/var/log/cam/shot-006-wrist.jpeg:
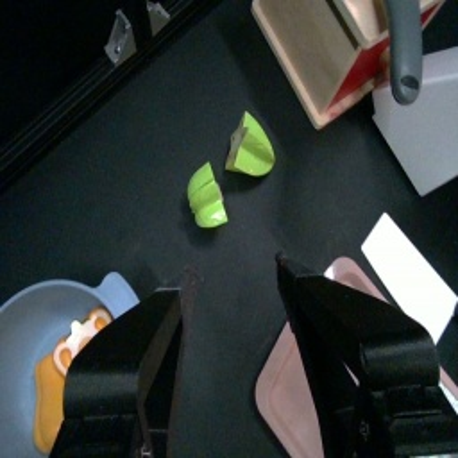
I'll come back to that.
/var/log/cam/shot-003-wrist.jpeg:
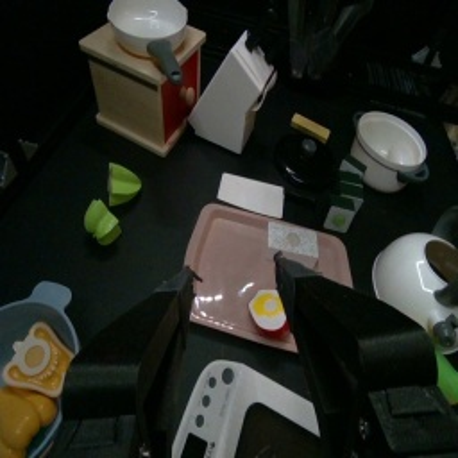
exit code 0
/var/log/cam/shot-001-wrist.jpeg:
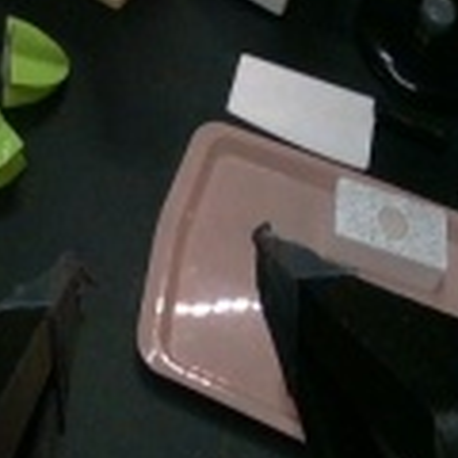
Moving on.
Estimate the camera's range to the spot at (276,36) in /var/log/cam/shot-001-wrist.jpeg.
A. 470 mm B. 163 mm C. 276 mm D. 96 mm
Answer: A. 470 mm
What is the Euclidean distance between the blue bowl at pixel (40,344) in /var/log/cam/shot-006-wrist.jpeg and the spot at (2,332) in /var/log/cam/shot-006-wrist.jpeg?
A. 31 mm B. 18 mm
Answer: A. 31 mm
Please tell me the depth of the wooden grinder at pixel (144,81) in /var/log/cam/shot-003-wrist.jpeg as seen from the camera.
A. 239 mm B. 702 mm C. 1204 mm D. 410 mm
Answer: D. 410 mm
